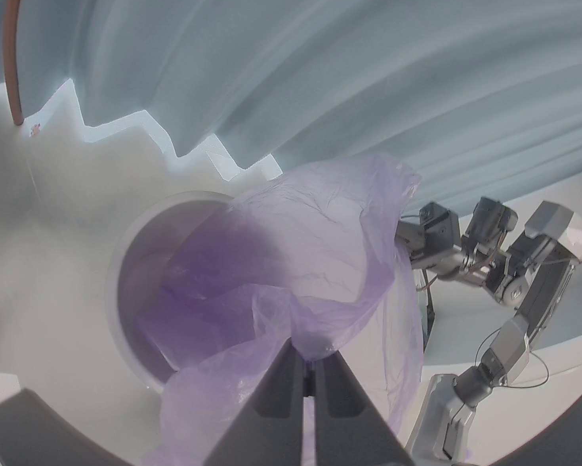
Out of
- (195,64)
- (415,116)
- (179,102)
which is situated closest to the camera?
(195,64)

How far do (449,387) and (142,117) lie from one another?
921 mm

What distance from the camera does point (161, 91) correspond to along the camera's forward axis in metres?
0.34

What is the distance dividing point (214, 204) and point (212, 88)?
0.22m

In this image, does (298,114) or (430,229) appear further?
(298,114)

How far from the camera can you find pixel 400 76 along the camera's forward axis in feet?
1.20

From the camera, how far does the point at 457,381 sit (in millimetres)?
294

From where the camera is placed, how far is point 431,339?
133.7cm

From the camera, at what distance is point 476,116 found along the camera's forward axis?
42.5cm

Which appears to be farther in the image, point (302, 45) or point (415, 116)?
point (415, 116)

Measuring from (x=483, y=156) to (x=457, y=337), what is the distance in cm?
132.9

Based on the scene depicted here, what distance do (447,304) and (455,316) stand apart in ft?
0.47

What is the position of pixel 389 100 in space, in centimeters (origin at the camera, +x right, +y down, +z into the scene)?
(23.7, -32.4, 41.5)

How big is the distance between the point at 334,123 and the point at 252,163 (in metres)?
0.25

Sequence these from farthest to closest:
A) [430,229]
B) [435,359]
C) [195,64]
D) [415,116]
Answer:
[435,359] → [415,116] → [195,64] → [430,229]

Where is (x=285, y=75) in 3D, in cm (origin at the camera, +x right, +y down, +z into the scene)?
(-1.5, -32.1, 35.6)

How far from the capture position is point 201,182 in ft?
1.63

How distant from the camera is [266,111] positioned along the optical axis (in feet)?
1.38

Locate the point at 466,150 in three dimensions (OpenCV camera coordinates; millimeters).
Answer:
(673, -320, 594)

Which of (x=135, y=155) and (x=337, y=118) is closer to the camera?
(x=135, y=155)

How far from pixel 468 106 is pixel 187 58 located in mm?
706

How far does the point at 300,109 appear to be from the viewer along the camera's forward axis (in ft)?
1.27

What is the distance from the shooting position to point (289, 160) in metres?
0.64
